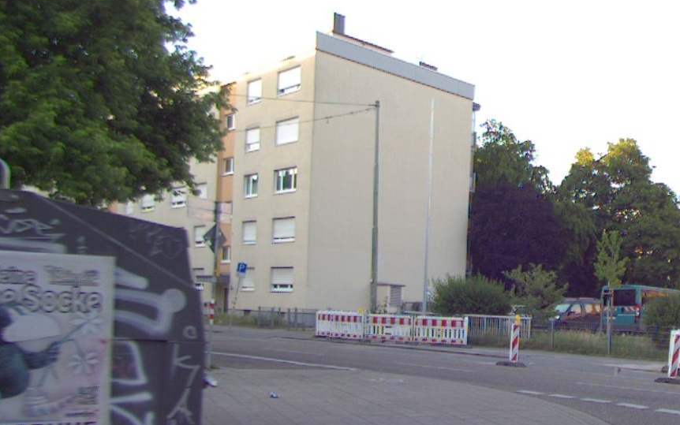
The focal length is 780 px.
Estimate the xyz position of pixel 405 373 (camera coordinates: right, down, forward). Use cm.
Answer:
(119, 283, 1413)

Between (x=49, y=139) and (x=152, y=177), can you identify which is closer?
(x=49, y=139)

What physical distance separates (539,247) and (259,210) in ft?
58.5

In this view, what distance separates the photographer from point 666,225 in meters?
53.7

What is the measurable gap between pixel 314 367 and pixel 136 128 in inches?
336

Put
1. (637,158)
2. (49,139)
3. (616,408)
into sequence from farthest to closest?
1. (637,158)
2. (49,139)
3. (616,408)

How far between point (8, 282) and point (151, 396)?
25.5 inches

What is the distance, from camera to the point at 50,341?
125 inches

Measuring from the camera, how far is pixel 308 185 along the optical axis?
147 feet

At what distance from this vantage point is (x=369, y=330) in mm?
31106

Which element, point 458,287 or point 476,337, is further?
point 458,287

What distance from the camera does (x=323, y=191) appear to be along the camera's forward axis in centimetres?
4553

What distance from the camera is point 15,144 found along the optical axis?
1642 centimetres

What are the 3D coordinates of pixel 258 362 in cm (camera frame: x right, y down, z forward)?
(-162, 295, 1625)

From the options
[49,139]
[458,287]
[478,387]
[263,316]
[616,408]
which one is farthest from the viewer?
[263,316]

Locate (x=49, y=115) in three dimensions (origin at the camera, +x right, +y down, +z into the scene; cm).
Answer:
(-568, -179, 1755)

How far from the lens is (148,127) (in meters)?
20.8

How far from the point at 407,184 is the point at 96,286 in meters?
46.3

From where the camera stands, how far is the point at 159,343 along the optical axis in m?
3.31

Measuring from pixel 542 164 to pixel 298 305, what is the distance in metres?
24.7

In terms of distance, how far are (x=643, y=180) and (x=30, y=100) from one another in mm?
52375

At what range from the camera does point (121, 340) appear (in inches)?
130

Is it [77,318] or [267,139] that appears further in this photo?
[267,139]
